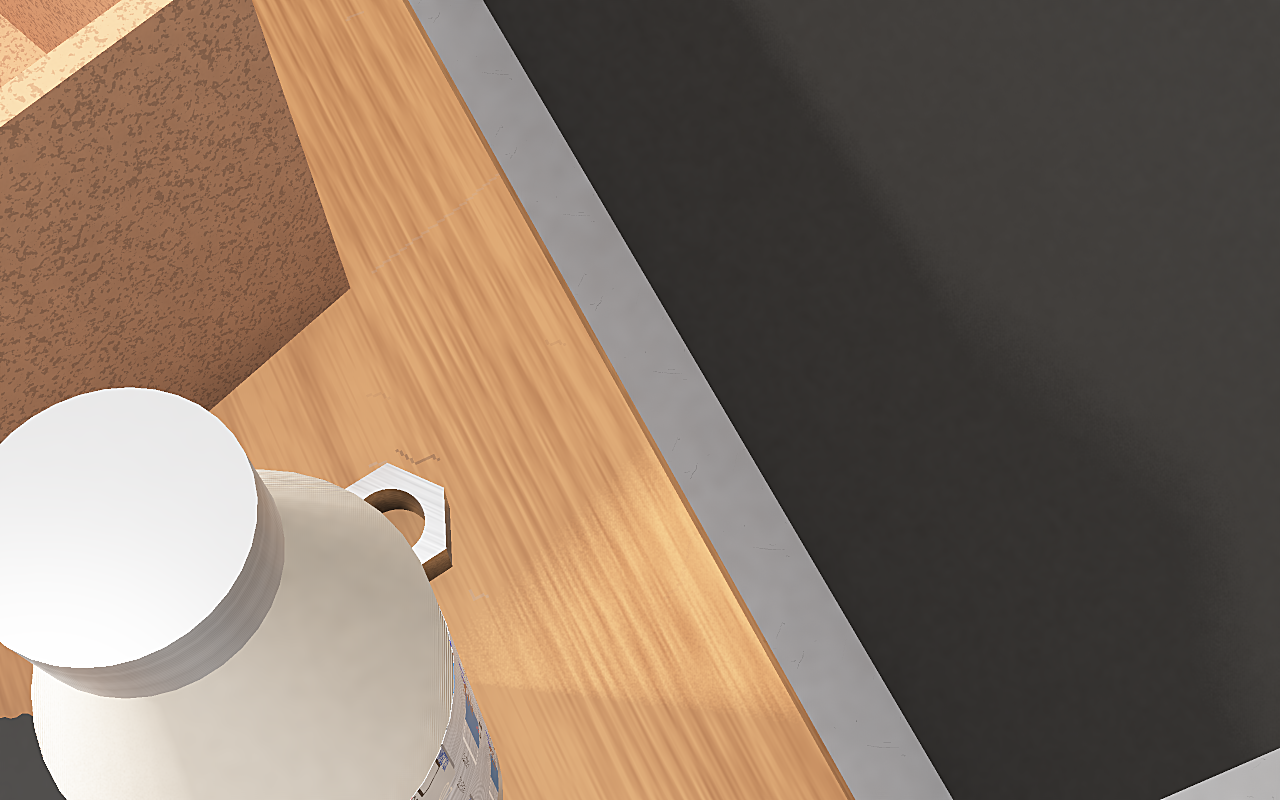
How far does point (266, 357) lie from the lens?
0.34m

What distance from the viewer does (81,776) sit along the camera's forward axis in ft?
0.55

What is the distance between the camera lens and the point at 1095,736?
67.2 centimetres

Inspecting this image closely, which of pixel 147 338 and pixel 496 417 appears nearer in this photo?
pixel 147 338

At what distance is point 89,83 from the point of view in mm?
237

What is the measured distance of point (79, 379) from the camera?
28.8cm

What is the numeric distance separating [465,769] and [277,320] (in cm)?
14.7

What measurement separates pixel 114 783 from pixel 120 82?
132 mm

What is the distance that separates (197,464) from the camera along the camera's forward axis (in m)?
0.14

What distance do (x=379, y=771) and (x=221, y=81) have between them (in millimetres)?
147

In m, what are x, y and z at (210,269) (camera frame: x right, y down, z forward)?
(-0.094, -0.029, 0.300)

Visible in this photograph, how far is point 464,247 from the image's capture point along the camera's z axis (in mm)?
359

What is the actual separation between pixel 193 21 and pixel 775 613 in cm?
78.5

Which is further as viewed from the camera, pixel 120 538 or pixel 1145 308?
pixel 1145 308

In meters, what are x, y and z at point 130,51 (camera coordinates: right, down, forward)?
(-0.089, -0.061, 0.239)

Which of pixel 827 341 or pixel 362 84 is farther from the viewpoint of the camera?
pixel 827 341

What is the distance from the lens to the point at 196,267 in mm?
295
